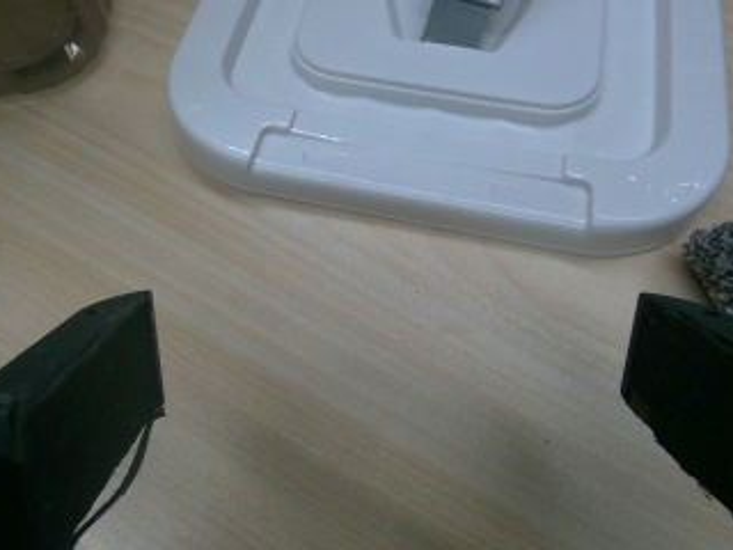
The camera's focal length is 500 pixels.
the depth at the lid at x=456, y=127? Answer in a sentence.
It's roughly 15.2cm from the lens.

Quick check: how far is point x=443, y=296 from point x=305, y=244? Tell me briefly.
~4.1cm

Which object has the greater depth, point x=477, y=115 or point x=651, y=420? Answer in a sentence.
That's point x=477, y=115.

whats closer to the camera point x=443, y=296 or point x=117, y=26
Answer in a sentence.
I'd say point x=443, y=296.

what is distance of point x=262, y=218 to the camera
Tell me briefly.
Roughly 14.4cm from the viewpoint.

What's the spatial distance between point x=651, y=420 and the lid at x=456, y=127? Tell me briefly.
About 9.9cm.

